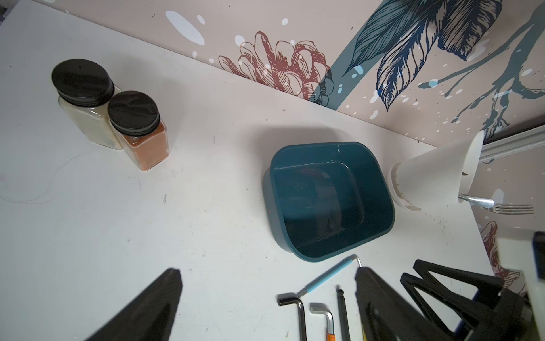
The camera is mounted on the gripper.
forward distance from the gripper tips along the gripper's axis to the teal storage box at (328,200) (millimeters) ... 251
the teal storage box L/R of the jaws ... right
